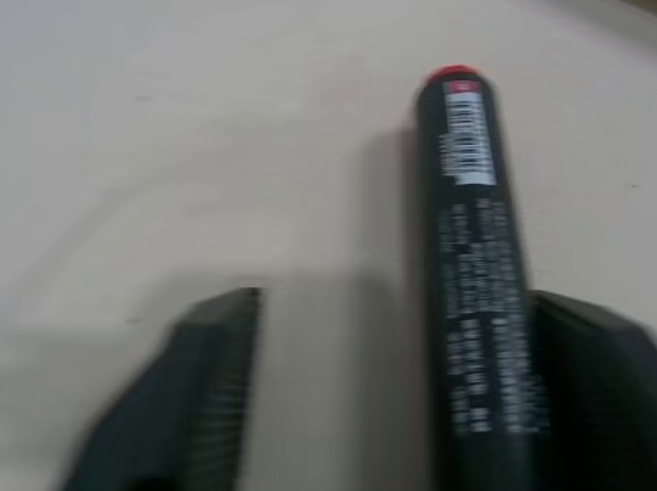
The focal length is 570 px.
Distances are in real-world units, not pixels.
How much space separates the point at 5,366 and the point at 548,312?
9.8 cm

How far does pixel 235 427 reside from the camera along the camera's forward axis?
0.079 meters

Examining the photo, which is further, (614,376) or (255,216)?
(255,216)

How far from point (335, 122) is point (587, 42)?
0.242 feet

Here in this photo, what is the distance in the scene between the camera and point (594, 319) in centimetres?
7.8

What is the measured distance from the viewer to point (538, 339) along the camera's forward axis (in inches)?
3.32

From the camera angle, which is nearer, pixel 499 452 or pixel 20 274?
pixel 499 452

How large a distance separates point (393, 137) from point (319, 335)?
54mm

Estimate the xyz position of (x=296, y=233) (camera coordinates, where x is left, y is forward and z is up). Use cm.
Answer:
(0.7, 12.0, 0.2)

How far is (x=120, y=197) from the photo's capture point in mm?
130

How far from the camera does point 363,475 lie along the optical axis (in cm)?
8.8

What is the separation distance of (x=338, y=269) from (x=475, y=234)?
0.030m

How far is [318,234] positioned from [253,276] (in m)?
0.016

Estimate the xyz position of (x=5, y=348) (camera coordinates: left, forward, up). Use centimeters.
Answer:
(6.2, 11.0, -2.0)

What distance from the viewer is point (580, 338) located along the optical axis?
0.249ft

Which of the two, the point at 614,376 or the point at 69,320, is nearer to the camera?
the point at 614,376

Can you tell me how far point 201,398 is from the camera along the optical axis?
0.068 meters

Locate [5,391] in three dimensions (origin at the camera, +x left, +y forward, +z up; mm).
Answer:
(59, 105, -27)

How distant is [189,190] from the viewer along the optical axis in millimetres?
130

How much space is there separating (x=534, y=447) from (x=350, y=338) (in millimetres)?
40

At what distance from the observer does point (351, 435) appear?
0.302 feet
